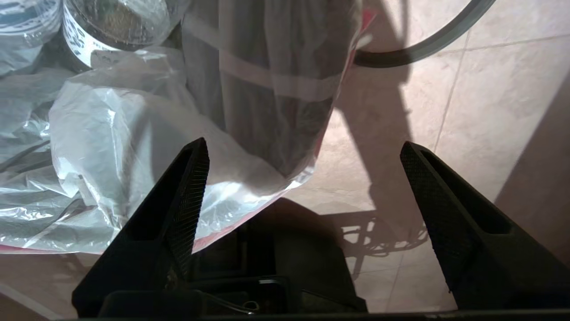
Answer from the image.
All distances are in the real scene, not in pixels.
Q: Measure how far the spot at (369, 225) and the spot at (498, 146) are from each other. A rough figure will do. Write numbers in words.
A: thirty centimetres
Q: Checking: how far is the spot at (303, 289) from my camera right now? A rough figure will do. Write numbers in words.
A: forty-one centimetres
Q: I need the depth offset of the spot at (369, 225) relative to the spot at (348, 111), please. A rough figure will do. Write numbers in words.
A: twenty centimetres
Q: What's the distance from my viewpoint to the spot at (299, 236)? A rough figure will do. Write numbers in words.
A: sixty centimetres
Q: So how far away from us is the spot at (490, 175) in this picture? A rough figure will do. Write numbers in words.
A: fifty-eight centimetres
